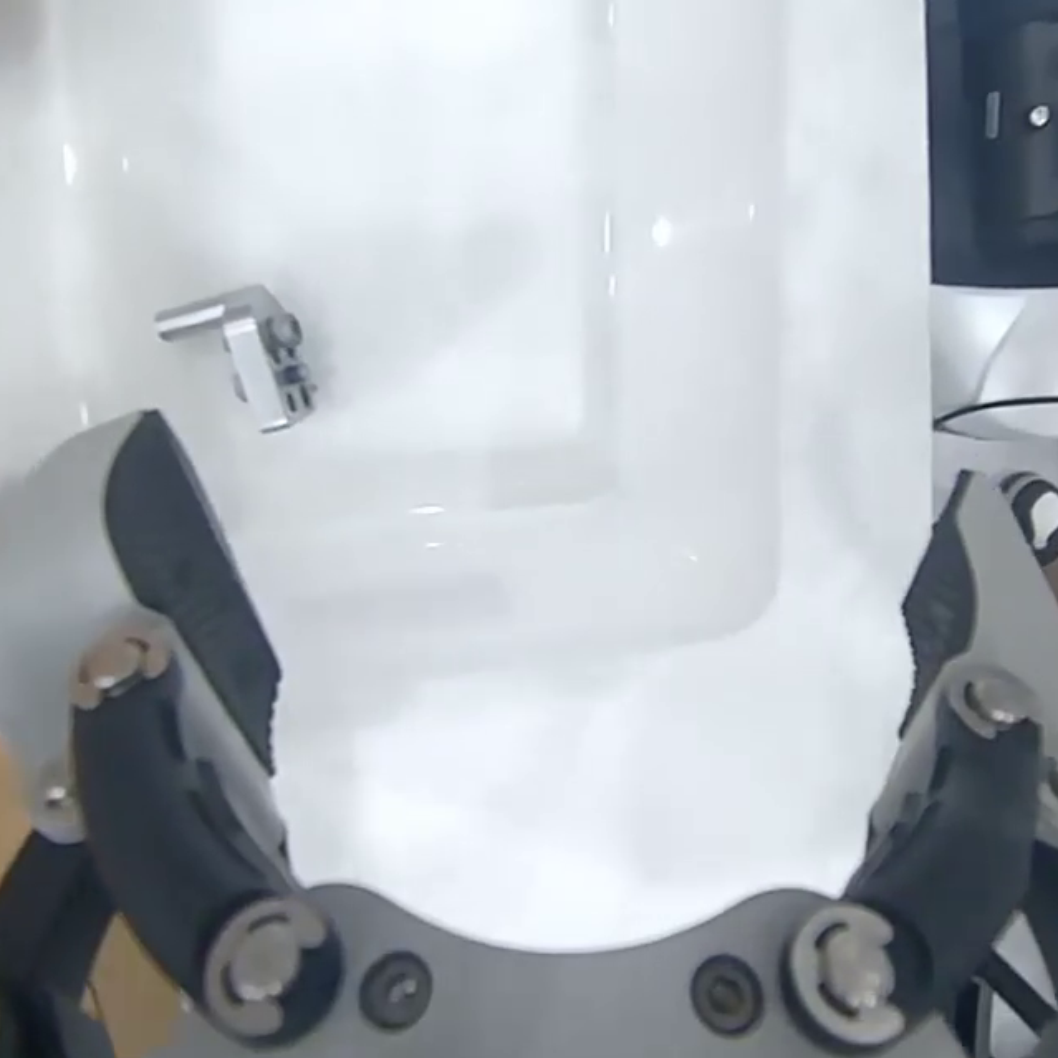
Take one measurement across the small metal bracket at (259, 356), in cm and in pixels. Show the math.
Real span: about 4.5 cm
Endpoints: (200, 301), (312, 405)
Span in pixels = sqrt((312 - 200)^2 + (405 - 301)^2) = 153 px
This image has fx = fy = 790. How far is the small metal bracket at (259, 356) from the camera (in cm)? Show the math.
Depth = focal length * real span / span in pixels = 790 * 4.5 / 153 = 23.2 cm
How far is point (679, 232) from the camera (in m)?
0.29
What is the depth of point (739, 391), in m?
0.31
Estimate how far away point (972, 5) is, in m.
0.65
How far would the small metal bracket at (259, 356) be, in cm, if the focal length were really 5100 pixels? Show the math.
Depth = focal length * real span / span in pixels = 5100 * 4.5 / 153 = 150.0 cm
